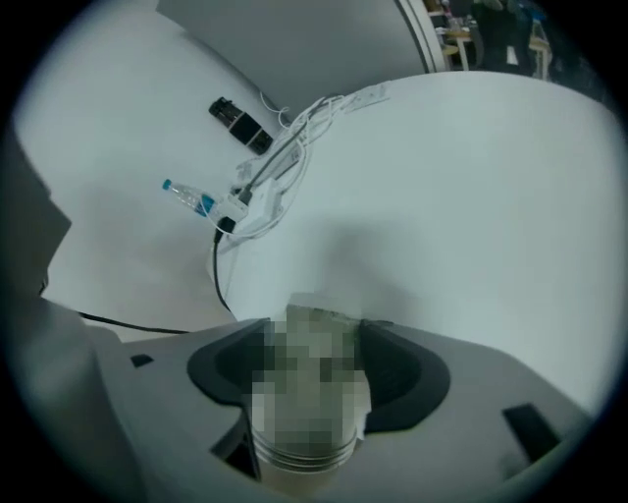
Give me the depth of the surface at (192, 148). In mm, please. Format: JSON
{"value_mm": 343}
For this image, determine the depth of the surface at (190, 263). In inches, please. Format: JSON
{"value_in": 17.2}
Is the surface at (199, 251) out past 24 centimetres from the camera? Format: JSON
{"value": true}
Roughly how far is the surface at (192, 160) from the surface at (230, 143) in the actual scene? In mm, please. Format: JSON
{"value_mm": 141}
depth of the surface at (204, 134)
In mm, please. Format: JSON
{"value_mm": 350}
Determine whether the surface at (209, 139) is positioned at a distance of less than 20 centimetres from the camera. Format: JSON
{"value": false}
